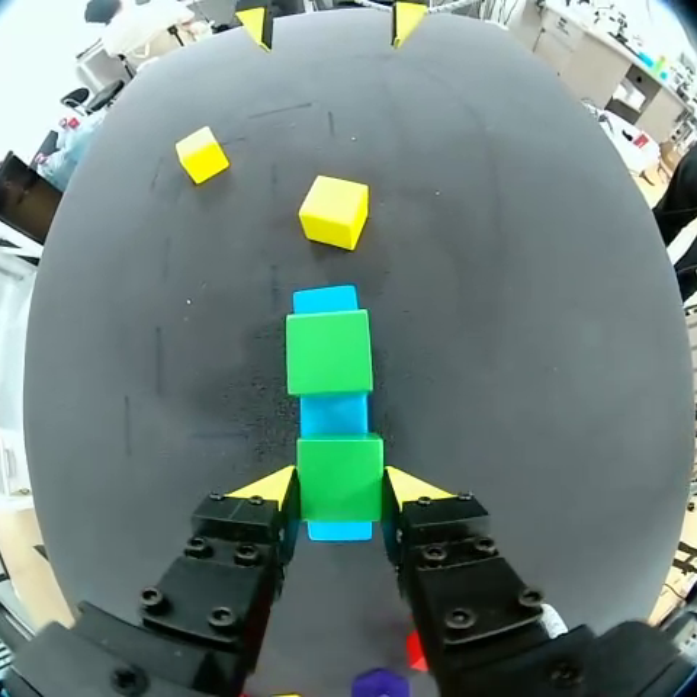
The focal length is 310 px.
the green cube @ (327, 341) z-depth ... 4 in
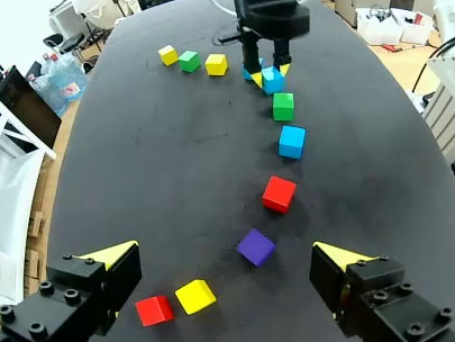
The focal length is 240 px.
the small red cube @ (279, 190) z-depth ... 10 in
